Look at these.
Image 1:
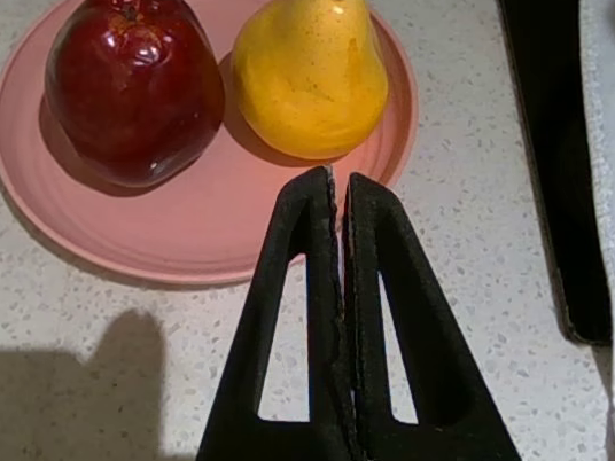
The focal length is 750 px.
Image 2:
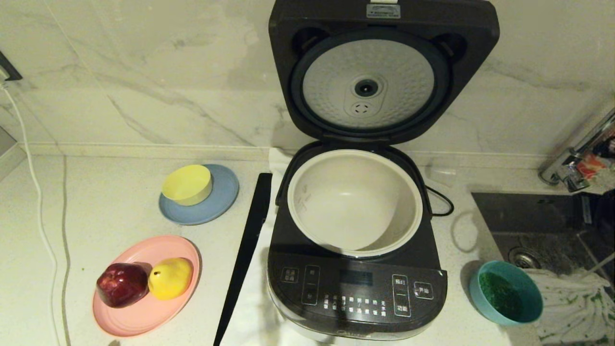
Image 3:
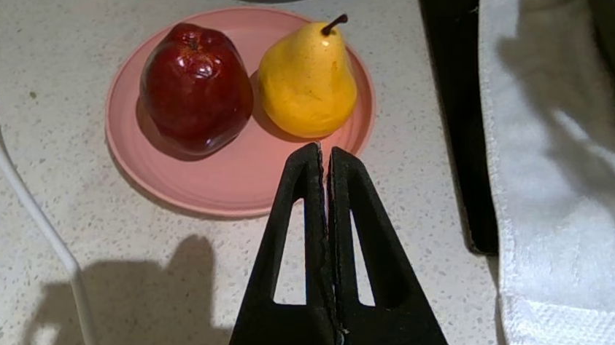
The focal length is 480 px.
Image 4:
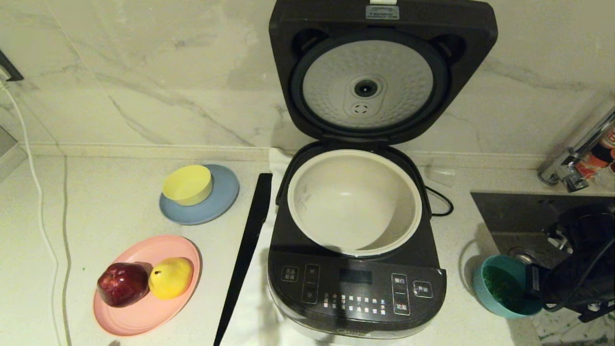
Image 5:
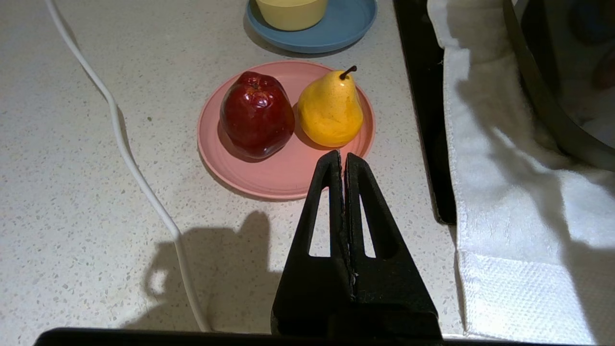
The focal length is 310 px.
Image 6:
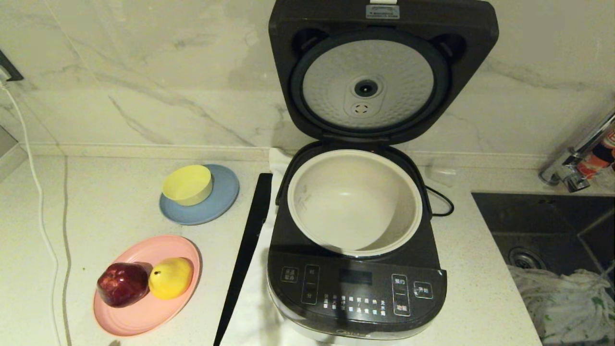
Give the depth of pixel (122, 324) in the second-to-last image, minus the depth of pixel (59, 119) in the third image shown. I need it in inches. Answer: -3.7 inches
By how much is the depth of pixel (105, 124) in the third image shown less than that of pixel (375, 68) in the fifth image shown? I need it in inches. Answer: 4.3 inches
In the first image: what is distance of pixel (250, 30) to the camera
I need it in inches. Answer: Approx. 12.9 inches
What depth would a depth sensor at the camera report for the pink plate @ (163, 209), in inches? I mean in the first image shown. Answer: Approx. 13.4 inches
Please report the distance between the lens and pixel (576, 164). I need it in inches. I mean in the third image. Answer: Approx. 14.3 inches
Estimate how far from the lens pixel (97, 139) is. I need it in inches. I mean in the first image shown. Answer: Approx. 11.8 inches
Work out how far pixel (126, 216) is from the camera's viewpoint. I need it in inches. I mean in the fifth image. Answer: Approx. 12.7 inches
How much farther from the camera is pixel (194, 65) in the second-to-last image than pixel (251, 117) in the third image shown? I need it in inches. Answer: 2.9 inches
